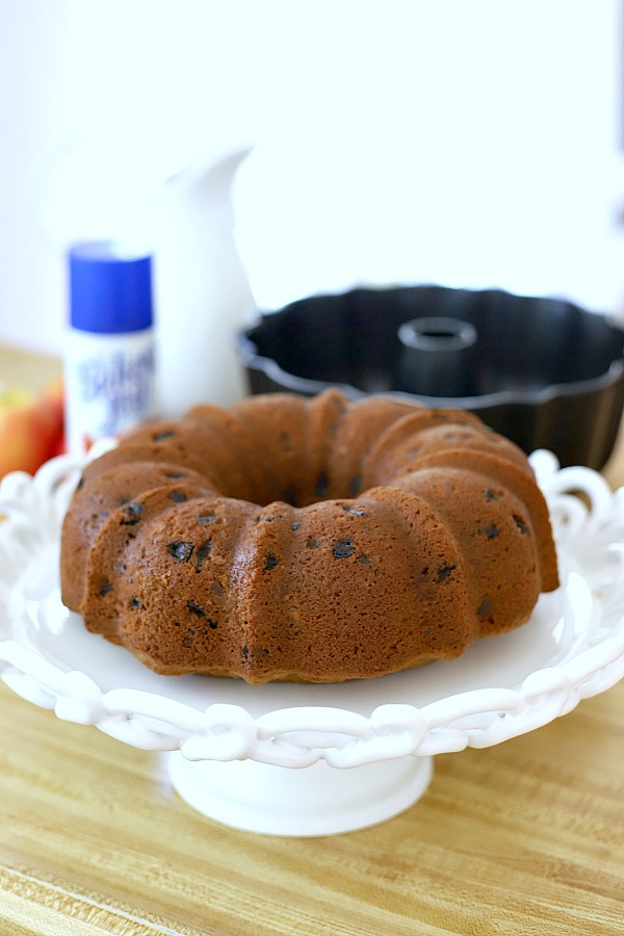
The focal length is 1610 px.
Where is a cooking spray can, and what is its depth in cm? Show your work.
Pixel: (108, 343)
Edges: (83, 453), (112, 243)
Size in the image = √((112 − 83)² + (453 − 243)²) = 212 px
Physical size ≈ 16.2 cm
Distance = focal length × physical size ÷ size in the image = 1610 × 16.2 ÷ 212 = 123.0 cm
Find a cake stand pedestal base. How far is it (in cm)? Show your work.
Pixel: (301, 793)
Edges: (178, 793), (423, 793)
Size in the image = 423 − 178 = 245 px
Physical size ≈ 14.0 cm
Distance = focal length × physical size ÷ size in the image = 1610 × 14.0 ÷ 245 = 92.0 cm
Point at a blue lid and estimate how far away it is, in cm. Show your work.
Pixel: (109, 288)
Edges: (87, 242), (129, 331)
Size in the image = √((129 − 87)² + (331 − 242)²) = 98 px
Physical size ≈ 7.4 cm
Distance = focal length × physical size ÷ size in the image = 1610 × 7.4 ÷ 98 = 121.6 cm
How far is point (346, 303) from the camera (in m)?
1.34
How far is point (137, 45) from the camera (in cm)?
171.1
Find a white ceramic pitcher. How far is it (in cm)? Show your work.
Pixel: (198, 288)
Edges: (196, 403), (202, 165)
Size in the image = √((202 − 196)² + (403 − 165)²) = 238 px
Physical size ≈ 19.3 cm
Distance = focal length × physical size ÷ size in the image = 1610 × 19.3 ÷ 238 = 130.6 cm
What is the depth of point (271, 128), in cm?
173.0
